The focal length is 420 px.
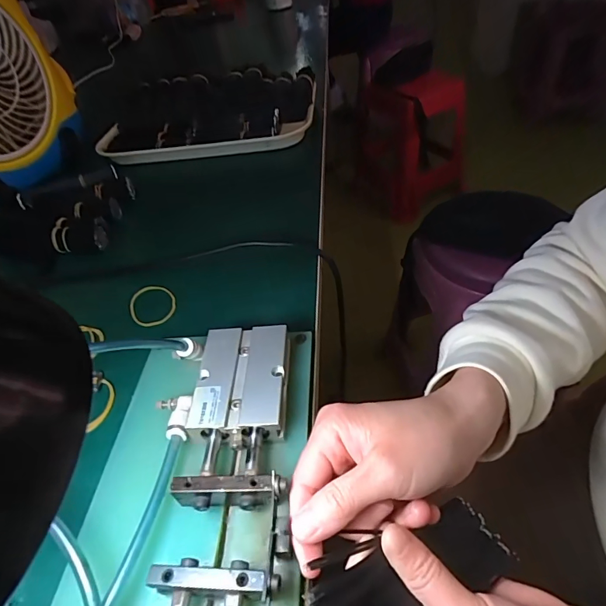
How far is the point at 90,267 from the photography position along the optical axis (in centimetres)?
40.3

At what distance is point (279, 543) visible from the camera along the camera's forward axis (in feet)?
0.633

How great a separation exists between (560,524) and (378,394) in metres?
0.532

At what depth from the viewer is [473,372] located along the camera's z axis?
0.790ft

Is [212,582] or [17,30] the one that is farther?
[17,30]

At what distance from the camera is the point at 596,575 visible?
403mm

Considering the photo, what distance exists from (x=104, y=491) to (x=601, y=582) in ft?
1.510

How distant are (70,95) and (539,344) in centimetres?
65.3

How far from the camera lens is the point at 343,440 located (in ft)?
0.707

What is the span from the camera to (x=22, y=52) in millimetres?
521

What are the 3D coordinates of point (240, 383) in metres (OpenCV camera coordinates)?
(-0.039, 0.049, 0.256)

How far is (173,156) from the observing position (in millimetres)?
548

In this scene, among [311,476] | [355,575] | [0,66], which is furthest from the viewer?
[0,66]

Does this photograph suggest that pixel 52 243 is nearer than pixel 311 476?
No

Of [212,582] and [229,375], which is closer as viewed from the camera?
[212,582]

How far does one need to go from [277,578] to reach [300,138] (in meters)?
0.486

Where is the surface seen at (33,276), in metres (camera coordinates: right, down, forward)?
(-0.267, -0.026, 0.412)

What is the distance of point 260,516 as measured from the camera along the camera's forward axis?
215 millimetres

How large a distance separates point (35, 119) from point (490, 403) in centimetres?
61.6

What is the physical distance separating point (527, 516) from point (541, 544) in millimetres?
27

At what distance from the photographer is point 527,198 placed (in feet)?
2.463

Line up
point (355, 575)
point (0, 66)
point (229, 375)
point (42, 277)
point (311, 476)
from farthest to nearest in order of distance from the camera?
point (0, 66) → point (42, 277) → point (229, 375) → point (311, 476) → point (355, 575)

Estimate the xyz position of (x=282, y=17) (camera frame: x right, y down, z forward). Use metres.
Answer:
(-0.060, -0.847, 1.235)
